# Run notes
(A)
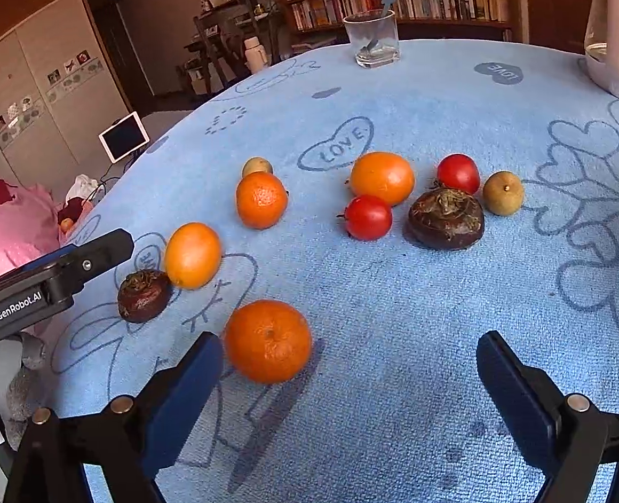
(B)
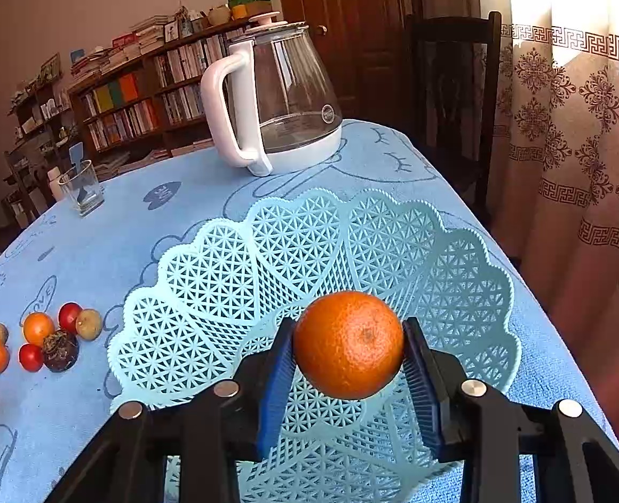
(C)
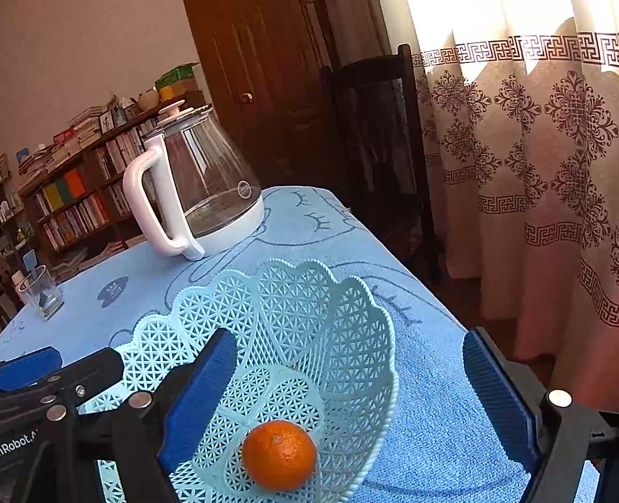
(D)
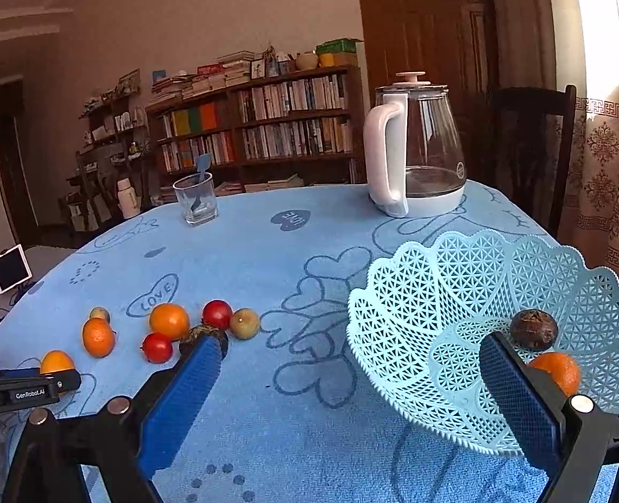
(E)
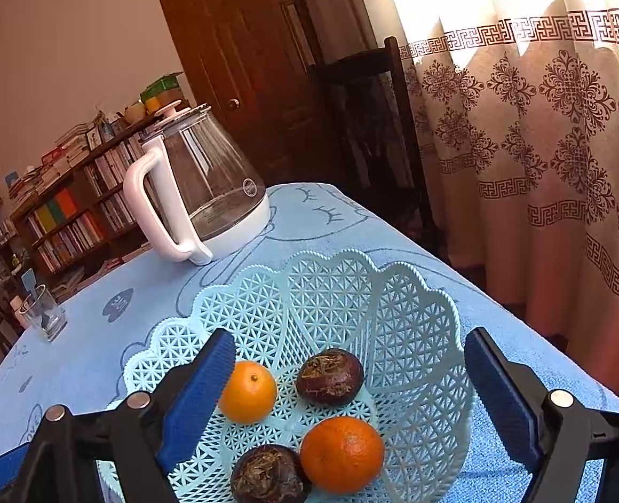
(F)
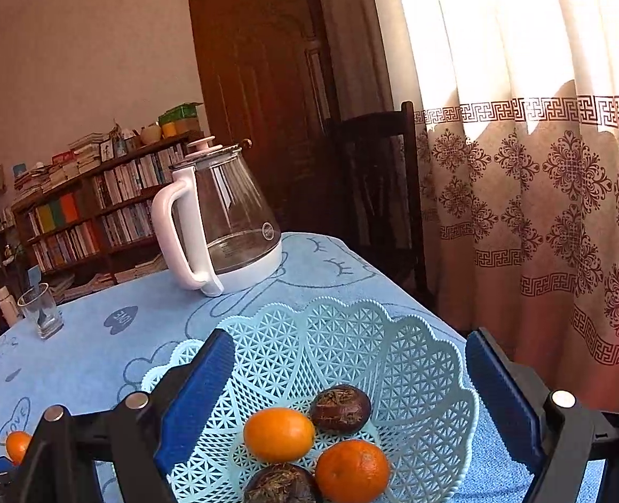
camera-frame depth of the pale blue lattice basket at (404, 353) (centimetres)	21.0
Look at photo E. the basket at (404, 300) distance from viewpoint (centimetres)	18.2
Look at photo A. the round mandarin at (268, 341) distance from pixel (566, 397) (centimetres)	11.3
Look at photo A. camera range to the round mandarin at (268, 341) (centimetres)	13.5
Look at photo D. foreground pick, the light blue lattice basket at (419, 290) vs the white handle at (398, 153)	light blue lattice basket
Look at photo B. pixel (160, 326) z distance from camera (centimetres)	19.1
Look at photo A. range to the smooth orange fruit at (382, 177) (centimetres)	19.1
